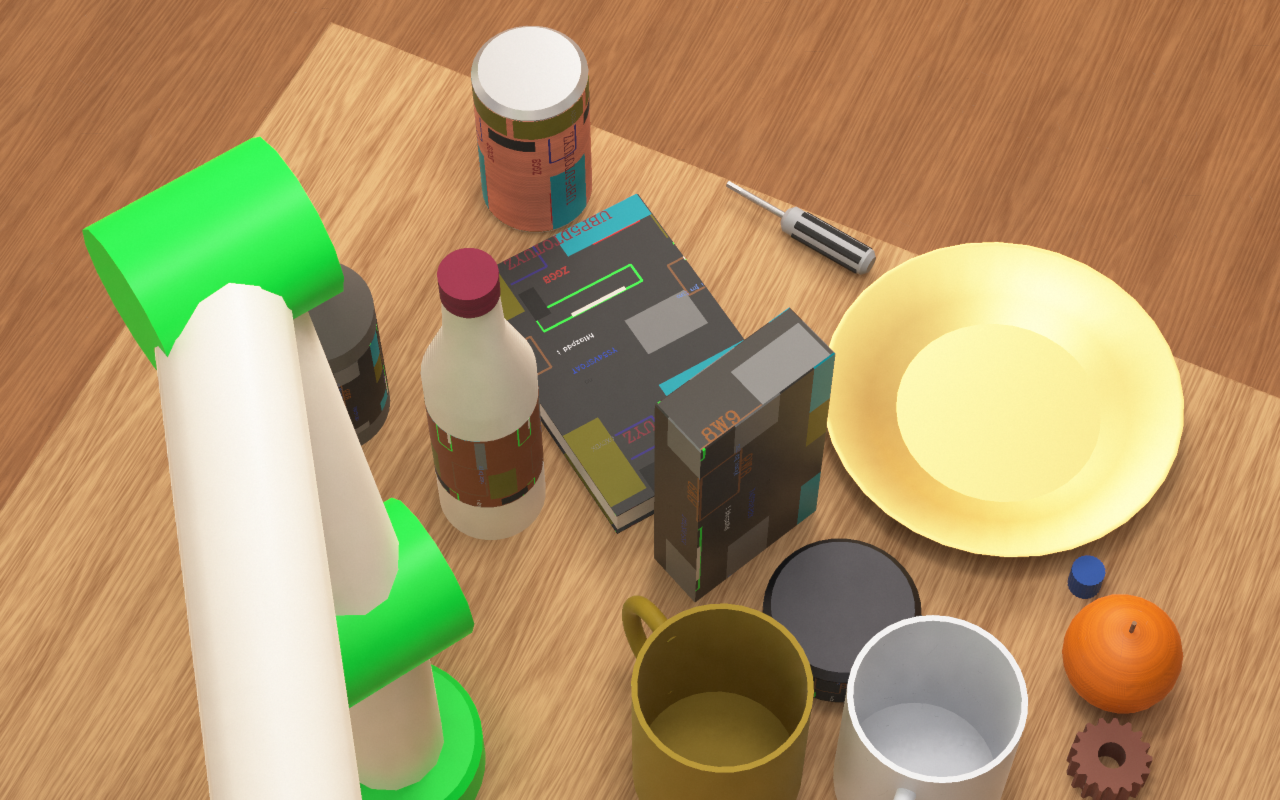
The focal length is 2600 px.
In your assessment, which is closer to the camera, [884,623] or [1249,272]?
[884,623]

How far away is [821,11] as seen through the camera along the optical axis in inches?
94.72

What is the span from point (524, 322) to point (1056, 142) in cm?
96.5

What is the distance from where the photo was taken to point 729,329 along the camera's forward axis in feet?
4.893

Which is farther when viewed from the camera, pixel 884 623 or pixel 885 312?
pixel 885 312

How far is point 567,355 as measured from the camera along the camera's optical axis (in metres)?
1.483

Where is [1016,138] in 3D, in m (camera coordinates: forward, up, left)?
(2.335, 0.235, -0.338)

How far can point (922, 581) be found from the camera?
143.8 cm

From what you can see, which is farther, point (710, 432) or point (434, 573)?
point (710, 432)

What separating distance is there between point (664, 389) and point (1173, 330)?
88.6cm

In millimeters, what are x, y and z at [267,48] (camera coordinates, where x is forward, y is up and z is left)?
(2386, 322, 341)

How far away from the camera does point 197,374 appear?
1.025 meters

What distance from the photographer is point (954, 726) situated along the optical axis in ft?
4.565

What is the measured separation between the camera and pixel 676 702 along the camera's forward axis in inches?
55.06

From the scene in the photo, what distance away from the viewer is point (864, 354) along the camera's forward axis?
149.2 centimetres

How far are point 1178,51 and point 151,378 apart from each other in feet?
3.975

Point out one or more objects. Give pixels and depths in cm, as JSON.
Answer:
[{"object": "box", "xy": [740, 453], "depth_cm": 131.6}, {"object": "screwdriver", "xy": [818, 235], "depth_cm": 152.9}]

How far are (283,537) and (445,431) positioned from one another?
352 millimetres
